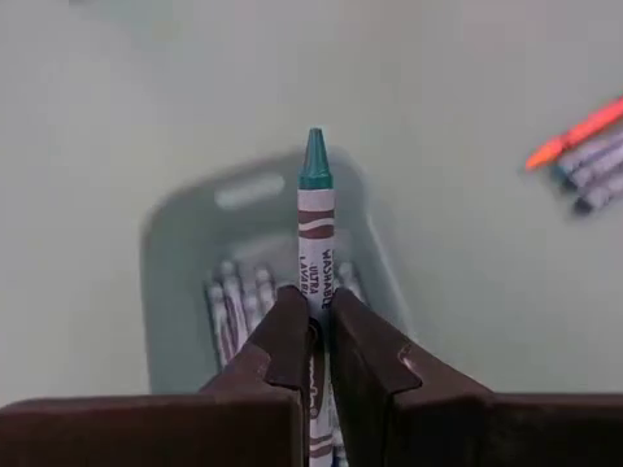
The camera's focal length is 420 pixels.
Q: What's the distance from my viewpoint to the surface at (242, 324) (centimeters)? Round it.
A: 21 centimeters.
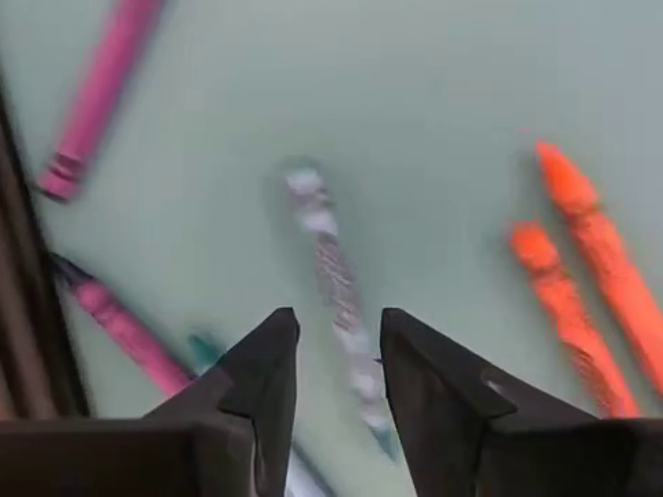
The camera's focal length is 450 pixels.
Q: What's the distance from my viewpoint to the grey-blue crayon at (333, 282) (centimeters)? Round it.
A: 12 centimeters.
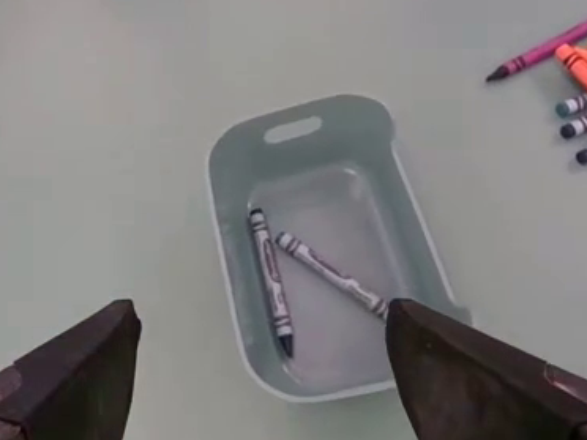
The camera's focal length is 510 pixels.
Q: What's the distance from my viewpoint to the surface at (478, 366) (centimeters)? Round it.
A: 8 centimeters.
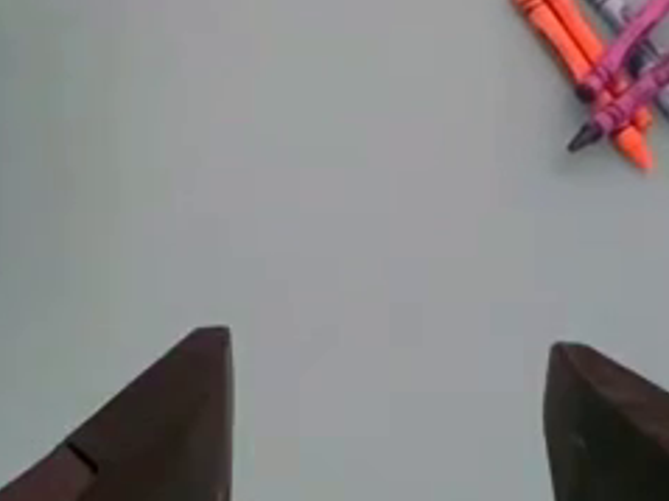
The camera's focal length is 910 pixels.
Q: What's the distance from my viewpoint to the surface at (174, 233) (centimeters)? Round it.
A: 31 centimeters.
